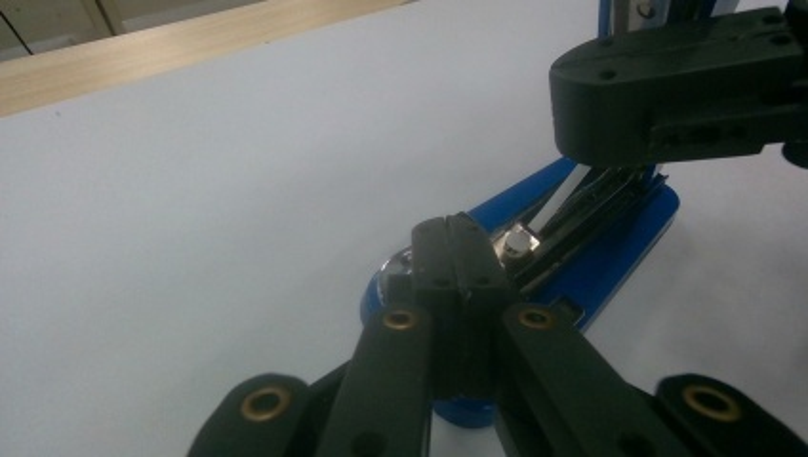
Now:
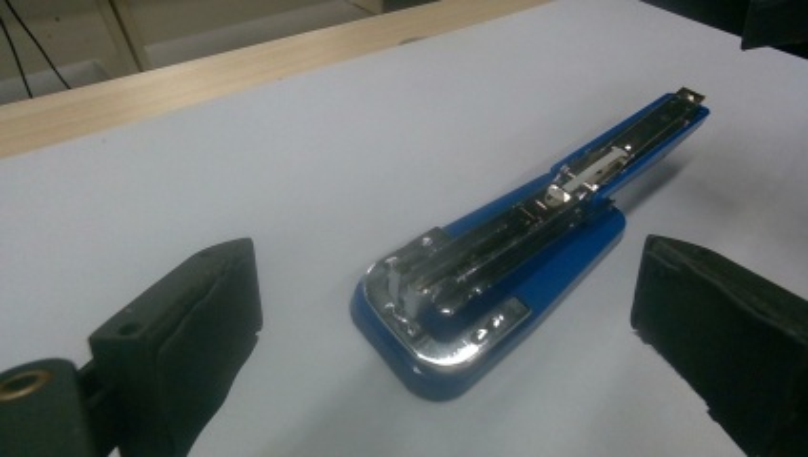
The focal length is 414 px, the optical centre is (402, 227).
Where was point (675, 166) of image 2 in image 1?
hidden
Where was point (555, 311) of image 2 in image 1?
[604, 310]
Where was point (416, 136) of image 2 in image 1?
[426, 105]
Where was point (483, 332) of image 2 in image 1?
hidden
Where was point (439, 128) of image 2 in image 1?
[452, 97]
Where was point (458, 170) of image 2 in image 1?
[477, 144]
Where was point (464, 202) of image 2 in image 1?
[486, 182]
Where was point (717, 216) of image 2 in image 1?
[777, 193]
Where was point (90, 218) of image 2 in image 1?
[39, 207]
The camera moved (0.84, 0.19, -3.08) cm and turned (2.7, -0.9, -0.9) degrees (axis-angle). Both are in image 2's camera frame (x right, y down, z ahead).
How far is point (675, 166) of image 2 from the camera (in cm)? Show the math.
In image 1: hidden, so can't triangulate
Estimated depth ≈ 24.4 cm
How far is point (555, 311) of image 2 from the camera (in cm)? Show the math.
In image 1: (604, 310)
Lens distortion: small
With the camera's turn undone = (604, 310) rotated by (-2.7, 0.9, 0.9) degrees = (613, 335)
Parallax in x = 613 − 555 = 58 px
Pixels from centre = 613 − 402 = 211 px
Depth = (focal length × move right − pixels from centre × move ahead) ÷ parallax = (414 × 0.84 − 211 × (-3.08)) ÷ 58 = (347.76 − (-649.88)) ÷ 58 = 997.64 ÷ 58 = 17.2 cm
